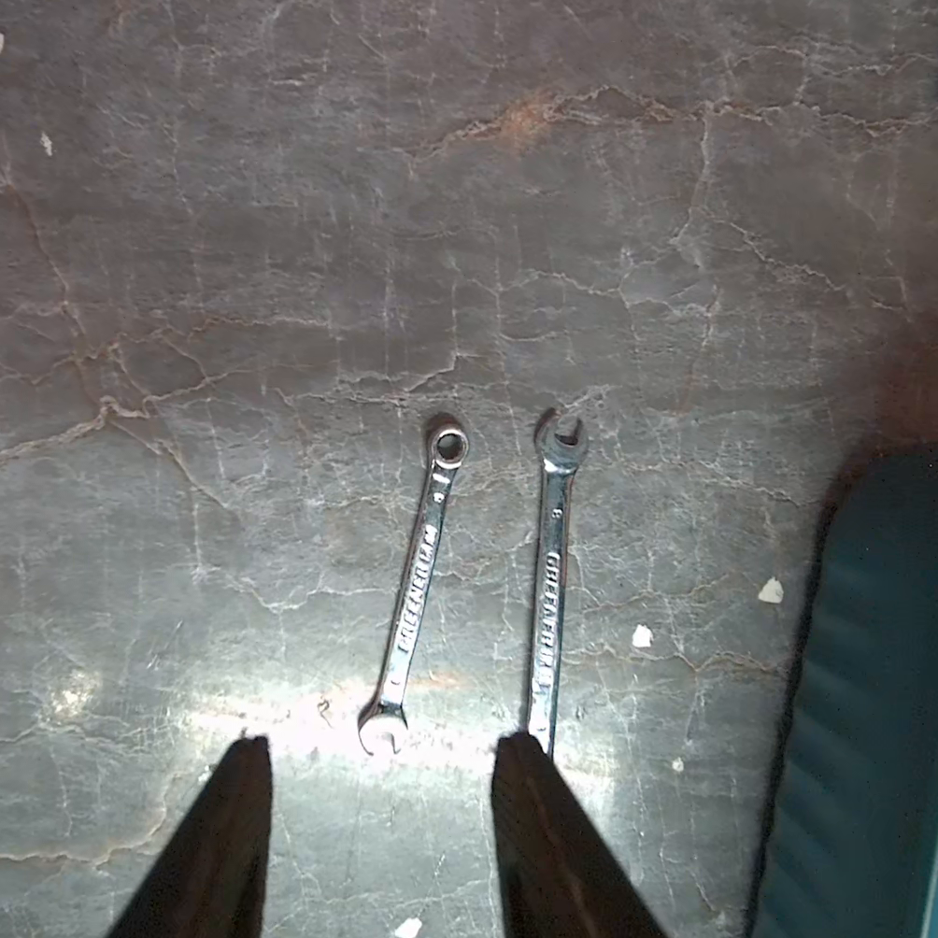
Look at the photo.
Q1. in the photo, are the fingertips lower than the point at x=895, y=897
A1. Nope.

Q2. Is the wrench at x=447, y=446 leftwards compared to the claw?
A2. Nope.

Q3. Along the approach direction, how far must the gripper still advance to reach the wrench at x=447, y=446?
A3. About 0.112 meters.

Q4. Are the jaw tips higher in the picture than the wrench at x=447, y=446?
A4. Nope.

